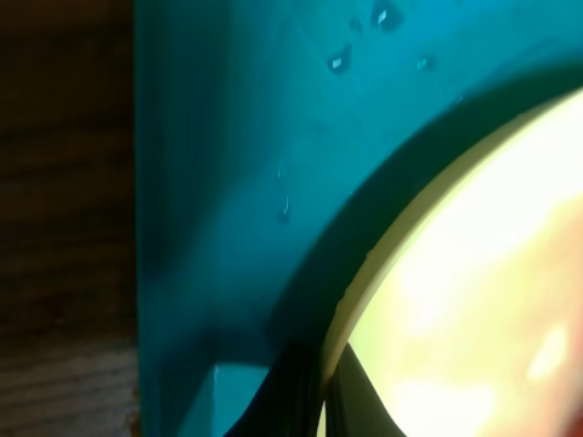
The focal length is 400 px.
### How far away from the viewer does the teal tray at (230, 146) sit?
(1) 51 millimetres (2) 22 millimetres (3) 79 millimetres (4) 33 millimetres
(3) 79 millimetres

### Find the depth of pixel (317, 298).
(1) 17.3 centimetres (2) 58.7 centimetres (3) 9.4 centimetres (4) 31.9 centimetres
(3) 9.4 centimetres

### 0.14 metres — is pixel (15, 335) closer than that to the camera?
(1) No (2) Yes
(2) Yes

